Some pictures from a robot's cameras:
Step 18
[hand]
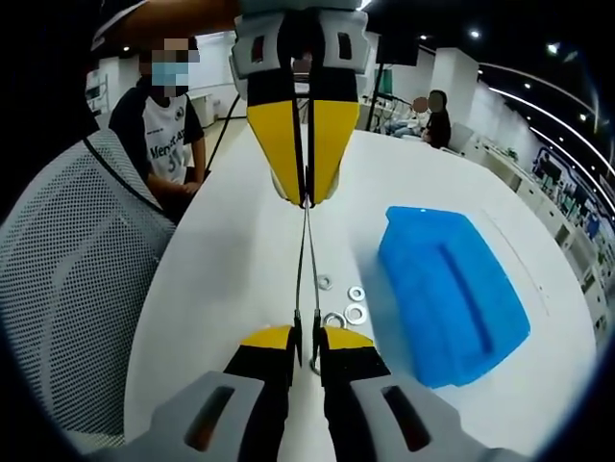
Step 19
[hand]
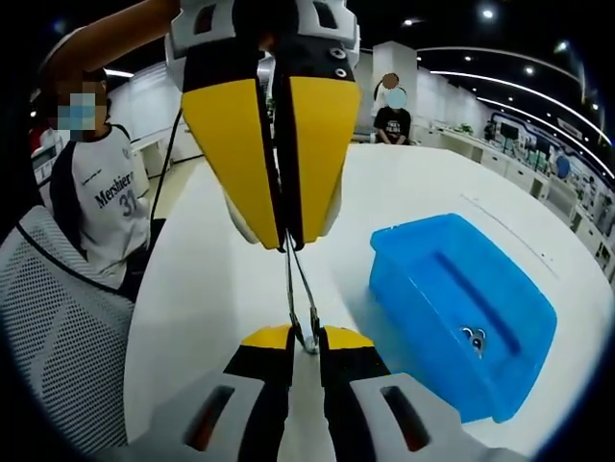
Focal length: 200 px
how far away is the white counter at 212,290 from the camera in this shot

17.0 centimeters

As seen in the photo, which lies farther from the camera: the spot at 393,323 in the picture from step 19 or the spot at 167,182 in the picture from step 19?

The spot at 167,182 in the picture from step 19

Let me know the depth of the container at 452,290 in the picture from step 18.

17.8 centimeters

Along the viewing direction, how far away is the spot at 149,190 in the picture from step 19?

252.7 centimeters

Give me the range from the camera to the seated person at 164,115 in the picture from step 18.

46.6 centimeters

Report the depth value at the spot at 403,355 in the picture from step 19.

11.8 centimeters

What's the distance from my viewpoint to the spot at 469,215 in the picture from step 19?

28.3 centimeters

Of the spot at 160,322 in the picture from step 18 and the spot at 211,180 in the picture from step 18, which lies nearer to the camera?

The spot at 160,322 in the picture from step 18

